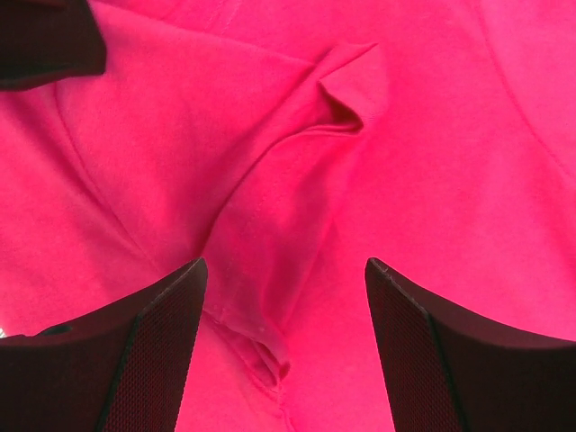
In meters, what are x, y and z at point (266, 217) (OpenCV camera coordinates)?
(-0.010, -0.001, 0.173)

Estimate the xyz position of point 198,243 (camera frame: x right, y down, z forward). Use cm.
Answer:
(-4.4, 1.2, 17.3)

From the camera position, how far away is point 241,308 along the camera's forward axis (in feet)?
0.559

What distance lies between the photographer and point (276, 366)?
0.176 meters

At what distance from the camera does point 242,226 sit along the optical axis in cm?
17.0

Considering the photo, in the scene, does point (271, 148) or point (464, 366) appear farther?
point (271, 148)

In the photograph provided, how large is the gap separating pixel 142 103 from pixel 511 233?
200 mm

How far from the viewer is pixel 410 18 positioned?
170mm

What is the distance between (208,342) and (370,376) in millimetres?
88

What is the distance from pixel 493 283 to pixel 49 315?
23.2 cm

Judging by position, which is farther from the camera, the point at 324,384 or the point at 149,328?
the point at 324,384

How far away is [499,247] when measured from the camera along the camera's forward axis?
7.48 inches

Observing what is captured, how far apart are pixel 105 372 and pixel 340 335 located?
0.136m

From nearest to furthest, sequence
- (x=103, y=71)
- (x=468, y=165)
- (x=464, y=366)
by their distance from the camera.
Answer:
(x=464, y=366) → (x=103, y=71) → (x=468, y=165)

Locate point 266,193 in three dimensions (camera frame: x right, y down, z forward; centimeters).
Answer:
(-1.0, -1.3, 17.1)

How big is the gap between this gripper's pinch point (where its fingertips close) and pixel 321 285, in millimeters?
39

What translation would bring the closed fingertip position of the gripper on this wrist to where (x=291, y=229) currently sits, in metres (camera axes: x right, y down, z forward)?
(0.003, -0.014, 0.026)

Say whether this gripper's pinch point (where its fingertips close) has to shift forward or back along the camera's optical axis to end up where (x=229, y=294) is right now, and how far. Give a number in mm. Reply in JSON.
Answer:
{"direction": "forward", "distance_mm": 20}

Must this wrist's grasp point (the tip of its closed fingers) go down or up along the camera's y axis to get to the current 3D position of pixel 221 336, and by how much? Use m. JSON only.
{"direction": "down", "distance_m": 0.039}

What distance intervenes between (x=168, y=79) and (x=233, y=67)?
3.0 centimetres

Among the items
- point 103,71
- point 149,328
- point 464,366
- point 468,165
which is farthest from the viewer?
point 468,165

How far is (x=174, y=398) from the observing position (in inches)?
4.28

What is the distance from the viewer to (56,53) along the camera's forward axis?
0.400 feet

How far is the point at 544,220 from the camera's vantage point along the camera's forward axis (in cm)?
19.1

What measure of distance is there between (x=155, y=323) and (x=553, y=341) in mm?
89

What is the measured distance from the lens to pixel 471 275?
0.624 ft

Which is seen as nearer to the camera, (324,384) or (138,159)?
(138,159)
